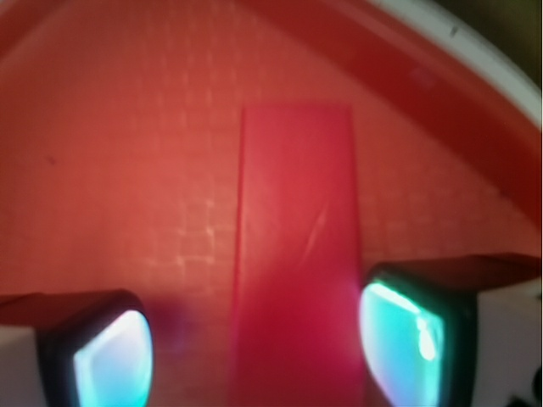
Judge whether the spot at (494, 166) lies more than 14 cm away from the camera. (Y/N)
N.
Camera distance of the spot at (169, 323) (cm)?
7.8 cm.
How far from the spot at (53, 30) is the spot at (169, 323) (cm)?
12.8 cm.
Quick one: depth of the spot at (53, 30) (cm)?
10.7 cm.
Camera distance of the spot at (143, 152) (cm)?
9.2 cm.
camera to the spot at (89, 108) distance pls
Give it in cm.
9.7 cm.
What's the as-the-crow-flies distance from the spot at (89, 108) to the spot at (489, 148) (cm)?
13.4 cm.
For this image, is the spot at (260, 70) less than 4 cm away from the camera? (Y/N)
N.
